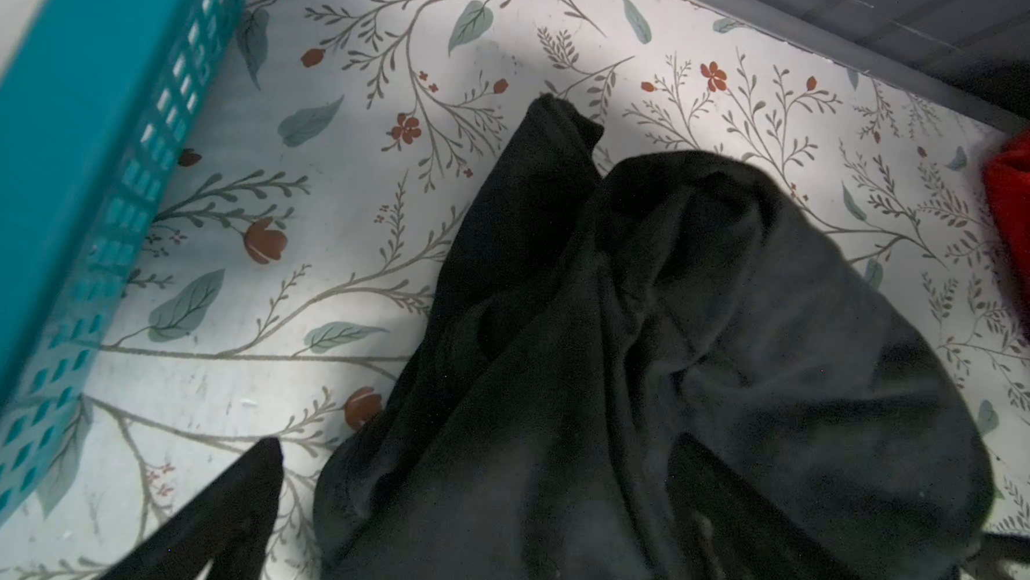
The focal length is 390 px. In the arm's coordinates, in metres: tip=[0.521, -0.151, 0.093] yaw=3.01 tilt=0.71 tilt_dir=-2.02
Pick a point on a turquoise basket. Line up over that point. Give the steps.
Turquoise basket: at (38, 217)
Going straight down, the gripper lands at: (430, 411)
Offset right in the image ≈ -0.073 m
Offset up in the image ≈ 0.045 m
Image right, in the arm's axes = (cos(yaw), sin(yaw)) = (cos(3.01), sin(3.01)) = (-0.991, 0.131)
Image up, in the arm's axes = (-sin(yaw), cos(yaw)) = (-0.131, -0.991)
Move = offset right · image right + offset up · image up = -0.073 · (-0.991, 0.131) + 0.045 · (-0.131, -0.991) = (0.066, -0.054) m
New position = tip + move = (0.521, -0.151) + (0.066, -0.054) = (0.587, -0.205) m
Length of the move = √(0.066² + (-0.054)²) = 0.085 m
Lined up before the move (within 0.02 m)? 0.085 ≥ 0.02, so no
